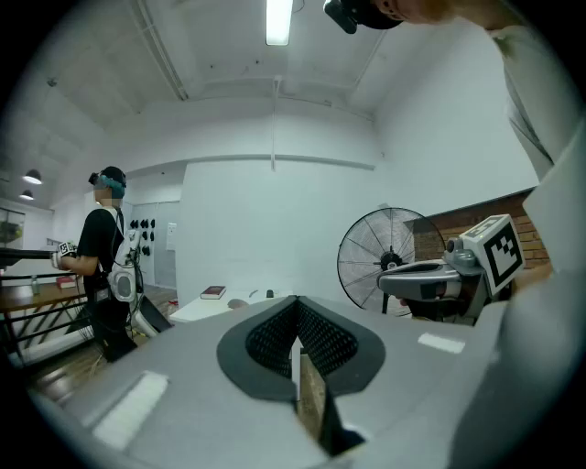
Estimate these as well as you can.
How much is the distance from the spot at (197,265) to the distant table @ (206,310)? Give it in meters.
approximately 0.60m
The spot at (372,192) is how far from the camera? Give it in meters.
approximately 1.45m
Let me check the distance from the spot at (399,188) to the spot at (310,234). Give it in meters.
approximately 1.15m
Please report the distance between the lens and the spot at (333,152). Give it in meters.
approximately 1.40m
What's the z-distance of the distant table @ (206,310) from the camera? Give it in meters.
approximately 0.73m
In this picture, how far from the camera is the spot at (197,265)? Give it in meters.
approximately 1.17m
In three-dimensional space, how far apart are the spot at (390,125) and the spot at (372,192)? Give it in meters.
approximately 0.94m
